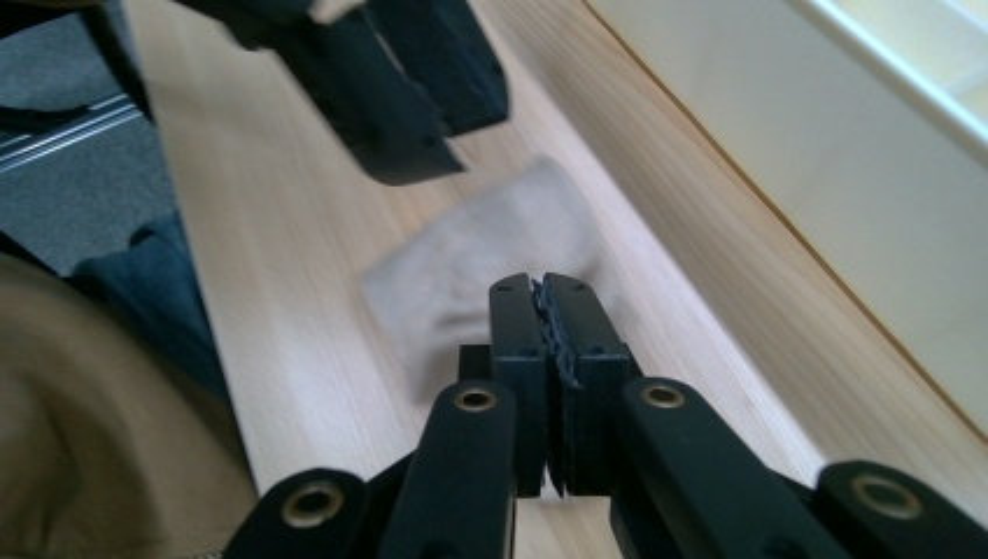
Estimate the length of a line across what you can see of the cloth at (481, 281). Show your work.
True size ≈ 8.9 cm
Opposite edges: (381, 323), (599, 234)
Apparent size = √((599 - 381)² + (323 - 234)²) = 235 px
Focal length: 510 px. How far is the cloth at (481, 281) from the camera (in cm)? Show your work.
Depth = focal length × true size / apparent size = 510 × 8.9 / 235 = 19.3 cm
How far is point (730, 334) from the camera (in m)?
0.176
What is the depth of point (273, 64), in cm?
24.9
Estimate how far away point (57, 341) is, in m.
0.191
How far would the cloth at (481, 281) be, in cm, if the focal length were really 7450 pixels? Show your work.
Depth = focal length × true size / apparent size = 7450 × 8.9 / 235 = 282.1 cm
